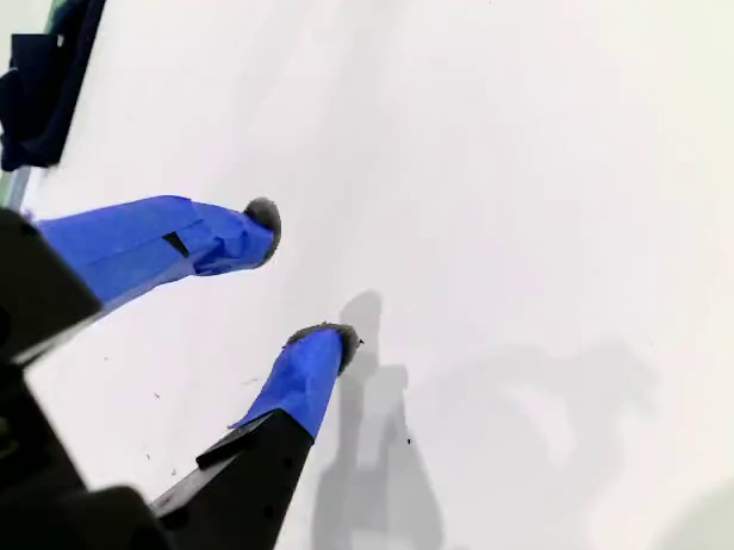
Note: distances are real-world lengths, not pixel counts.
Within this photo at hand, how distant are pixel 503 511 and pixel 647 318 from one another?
0.057 m

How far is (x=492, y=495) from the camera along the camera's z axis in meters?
0.131

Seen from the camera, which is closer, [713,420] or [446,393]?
[713,420]

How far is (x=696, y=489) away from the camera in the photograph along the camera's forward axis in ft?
0.340

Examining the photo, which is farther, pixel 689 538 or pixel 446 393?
pixel 446 393

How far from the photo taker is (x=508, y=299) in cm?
13.5

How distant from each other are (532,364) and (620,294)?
0.026 metres

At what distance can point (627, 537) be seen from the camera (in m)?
0.110

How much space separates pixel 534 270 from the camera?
0.132 m

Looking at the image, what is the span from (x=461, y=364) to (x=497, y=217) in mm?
40

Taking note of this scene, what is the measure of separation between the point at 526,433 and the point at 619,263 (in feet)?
0.148

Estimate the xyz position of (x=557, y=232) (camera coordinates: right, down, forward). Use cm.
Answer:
(4.6, -1.0, 12.9)

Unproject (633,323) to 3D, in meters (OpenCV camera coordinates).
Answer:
(0.057, 0.010, 0.115)

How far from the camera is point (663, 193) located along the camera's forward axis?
11.4 cm

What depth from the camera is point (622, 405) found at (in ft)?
0.375

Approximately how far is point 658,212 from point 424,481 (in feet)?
0.291

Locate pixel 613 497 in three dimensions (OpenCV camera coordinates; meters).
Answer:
(0.052, 0.047, 0.114)

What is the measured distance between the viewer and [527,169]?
0.138 metres

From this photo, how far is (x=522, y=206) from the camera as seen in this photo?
0.137m

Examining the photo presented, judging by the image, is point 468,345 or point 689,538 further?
point 468,345
